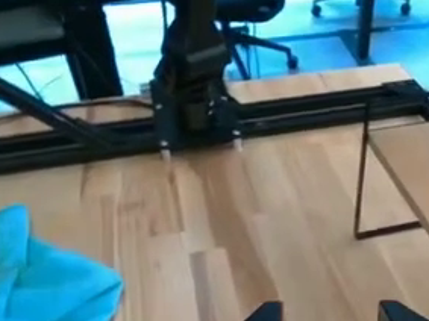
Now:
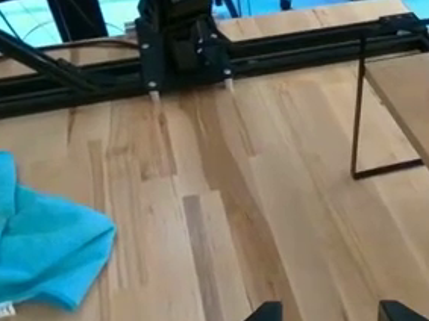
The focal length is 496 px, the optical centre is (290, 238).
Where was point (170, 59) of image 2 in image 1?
[182, 120]
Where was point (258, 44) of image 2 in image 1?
[266, 106]
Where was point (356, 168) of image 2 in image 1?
[359, 229]
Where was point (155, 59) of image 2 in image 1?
[167, 119]
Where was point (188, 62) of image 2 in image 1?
[199, 123]
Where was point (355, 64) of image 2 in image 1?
[359, 127]
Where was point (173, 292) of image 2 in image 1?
out of view
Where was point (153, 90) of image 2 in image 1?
[165, 148]
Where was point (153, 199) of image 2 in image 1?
[161, 255]
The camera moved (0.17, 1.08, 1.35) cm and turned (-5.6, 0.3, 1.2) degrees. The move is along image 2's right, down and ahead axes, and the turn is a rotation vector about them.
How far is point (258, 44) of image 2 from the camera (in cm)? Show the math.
In image 1: (266, 106)
Lens distortion: small
Corrected for the turn = (266, 106) rotated by (5.6, -0.3, -1.2) degrees = (259, 53)
Disparity in y = 53 - 44 = 9 px, too small to triangulate
Depth by eye ~ 77.3 cm
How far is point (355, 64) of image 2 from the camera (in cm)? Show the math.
In image 1: (359, 127)
Lens distortion: small
Corrected for the turn = (359, 127) rotated by (5.6, -0.3, -1.2) degrees = (355, 73)
Disparity in y = 73 - 64 = 9 px, too small to triangulate
Depth by eye ~ 76.3 cm
